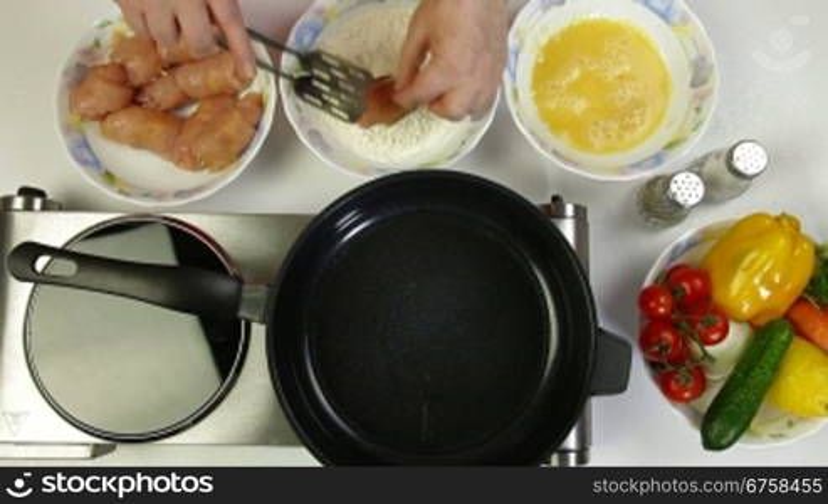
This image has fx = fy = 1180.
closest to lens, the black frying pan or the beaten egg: the black frying pan
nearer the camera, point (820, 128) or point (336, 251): point (336, 251)
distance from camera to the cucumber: 103cm
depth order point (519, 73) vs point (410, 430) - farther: point (519, 73)
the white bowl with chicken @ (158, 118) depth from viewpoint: 109cm
